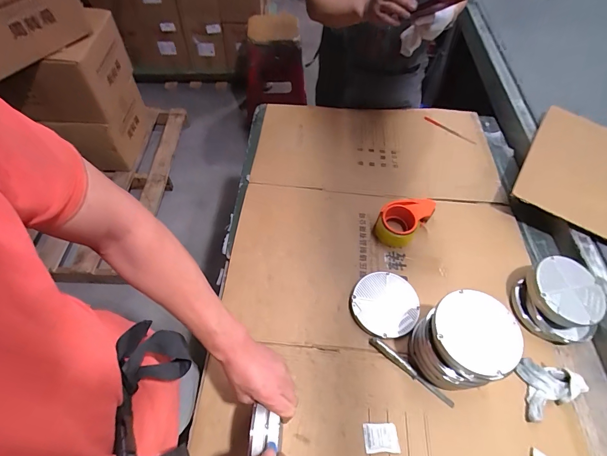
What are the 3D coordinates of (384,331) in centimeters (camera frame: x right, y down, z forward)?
(15.8, 20.2, 64.5)

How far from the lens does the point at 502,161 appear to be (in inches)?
38.09

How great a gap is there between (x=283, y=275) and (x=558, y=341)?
0.569m

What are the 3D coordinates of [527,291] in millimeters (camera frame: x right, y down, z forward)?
(467, 131, 687)

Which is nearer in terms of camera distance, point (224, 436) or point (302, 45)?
point (224, 436)

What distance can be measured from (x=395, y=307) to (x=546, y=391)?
11.65 inches

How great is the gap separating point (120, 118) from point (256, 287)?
1.205 m

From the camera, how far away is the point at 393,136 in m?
0.972

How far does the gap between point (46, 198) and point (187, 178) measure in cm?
142.4

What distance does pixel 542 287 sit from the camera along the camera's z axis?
0.630 m

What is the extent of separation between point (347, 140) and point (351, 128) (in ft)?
0.121

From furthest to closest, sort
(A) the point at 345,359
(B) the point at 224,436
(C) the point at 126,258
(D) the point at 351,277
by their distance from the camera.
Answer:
(D) the point at 351,277 → (A) the point at 345,359 → (B) the point at 224,436 → (C) the point at 126,258

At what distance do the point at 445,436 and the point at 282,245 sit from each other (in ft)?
1.524

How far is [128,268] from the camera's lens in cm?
39.7

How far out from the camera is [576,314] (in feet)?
2.032

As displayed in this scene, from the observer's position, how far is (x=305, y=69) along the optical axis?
143.4 centimetres

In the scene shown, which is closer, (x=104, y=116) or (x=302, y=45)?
(x=104, y=116)

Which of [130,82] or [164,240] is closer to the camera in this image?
[164,240]

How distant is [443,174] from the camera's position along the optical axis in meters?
0.948

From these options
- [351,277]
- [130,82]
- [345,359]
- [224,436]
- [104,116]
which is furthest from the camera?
[130,82]

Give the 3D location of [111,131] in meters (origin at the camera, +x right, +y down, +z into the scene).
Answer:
(-0.790, -0.396, 1.356)

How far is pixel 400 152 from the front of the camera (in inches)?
37.59

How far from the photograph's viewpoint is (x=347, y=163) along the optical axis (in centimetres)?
96.6
